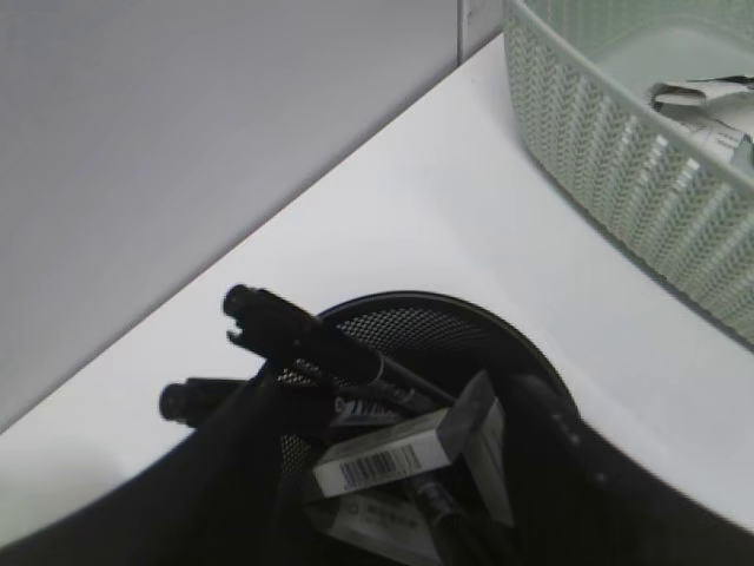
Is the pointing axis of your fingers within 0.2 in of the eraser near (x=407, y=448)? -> Nope
